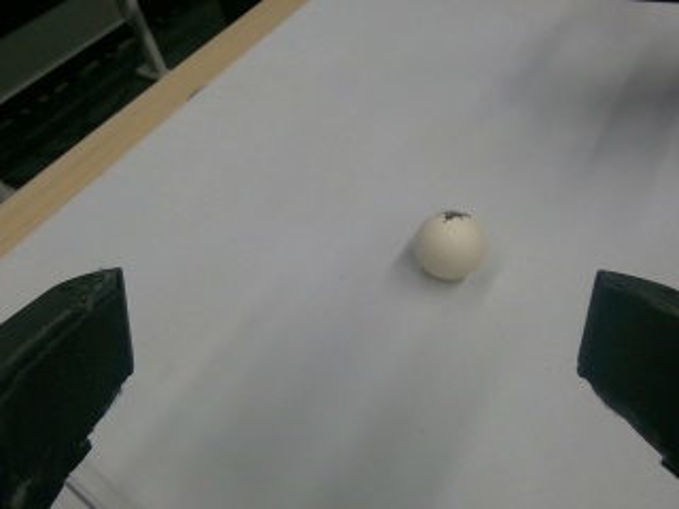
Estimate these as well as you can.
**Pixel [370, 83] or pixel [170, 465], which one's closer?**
pixel [170, 465]

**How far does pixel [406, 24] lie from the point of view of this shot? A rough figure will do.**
about 476 mm

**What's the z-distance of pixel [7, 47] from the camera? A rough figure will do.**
about 1401 mm

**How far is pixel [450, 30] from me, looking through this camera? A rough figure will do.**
about 458 mm

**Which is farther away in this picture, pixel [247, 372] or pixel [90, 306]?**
pixel [247, 372]

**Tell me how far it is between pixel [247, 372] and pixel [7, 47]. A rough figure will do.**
about 1683 mm

